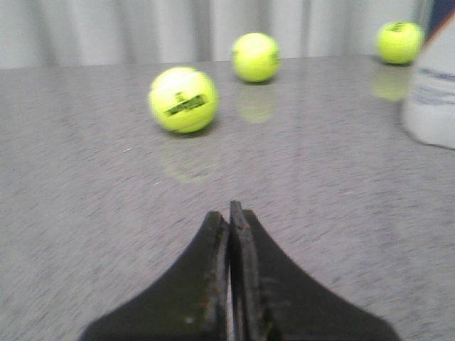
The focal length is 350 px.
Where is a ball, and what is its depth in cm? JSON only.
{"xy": [182, 95], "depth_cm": 34.0}
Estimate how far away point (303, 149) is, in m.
0.335
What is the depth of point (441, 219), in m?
0.241
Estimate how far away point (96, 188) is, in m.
0.294
